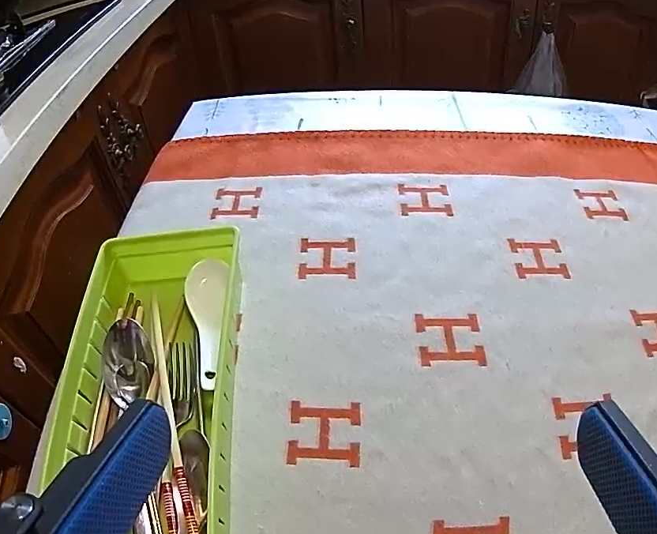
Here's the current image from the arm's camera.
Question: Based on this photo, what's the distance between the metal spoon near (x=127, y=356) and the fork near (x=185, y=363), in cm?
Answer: I'd say 4.3 centimetres.

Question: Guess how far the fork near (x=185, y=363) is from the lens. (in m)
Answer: Approximately 0.330 metres.

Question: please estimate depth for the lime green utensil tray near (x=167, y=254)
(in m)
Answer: About 0.377 metres from the camera.

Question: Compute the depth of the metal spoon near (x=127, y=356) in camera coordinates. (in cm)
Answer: Close to 31.8 centimetres.

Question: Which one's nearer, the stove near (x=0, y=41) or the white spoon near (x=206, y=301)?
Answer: That's the white spoon.

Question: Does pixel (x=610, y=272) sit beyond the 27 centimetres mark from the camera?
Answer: yes

